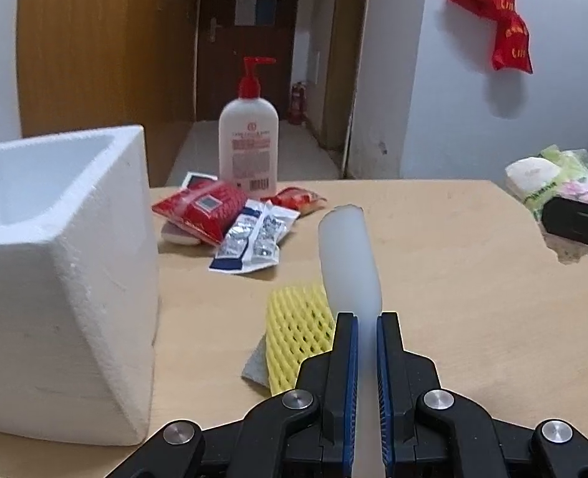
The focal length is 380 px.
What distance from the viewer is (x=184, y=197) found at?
0.422 metres

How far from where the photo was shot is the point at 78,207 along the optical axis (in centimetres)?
16.4

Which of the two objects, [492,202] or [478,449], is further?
[492,202]

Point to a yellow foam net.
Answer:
(297,328)

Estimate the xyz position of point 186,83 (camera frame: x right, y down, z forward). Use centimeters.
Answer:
(-104.0, -140.1, 324.5)

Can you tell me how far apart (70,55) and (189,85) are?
2228mm

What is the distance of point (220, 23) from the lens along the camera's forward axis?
3.538 m

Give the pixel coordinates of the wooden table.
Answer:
[519, 290]

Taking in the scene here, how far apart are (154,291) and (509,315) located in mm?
339

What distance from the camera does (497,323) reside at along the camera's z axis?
1.070 ft

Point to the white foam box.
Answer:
(20, 290)

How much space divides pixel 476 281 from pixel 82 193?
0.381 meters

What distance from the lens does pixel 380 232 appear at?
480 millimetres

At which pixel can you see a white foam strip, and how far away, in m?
(348,259), 0.133 m

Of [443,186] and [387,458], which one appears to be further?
[443,186]

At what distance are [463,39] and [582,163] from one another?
1.647 metres

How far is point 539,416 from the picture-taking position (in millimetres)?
229

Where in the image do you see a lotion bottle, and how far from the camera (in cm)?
(249,141), 49.1 cm

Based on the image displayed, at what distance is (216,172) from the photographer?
2.701 m

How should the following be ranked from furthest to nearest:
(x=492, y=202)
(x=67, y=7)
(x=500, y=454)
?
(x=67, y=7)
(x=492, y=202)
(x=500, y=454)

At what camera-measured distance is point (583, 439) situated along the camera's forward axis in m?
0.054

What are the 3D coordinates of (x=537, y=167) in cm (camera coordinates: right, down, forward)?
(13.4, -3.9, 17.9)
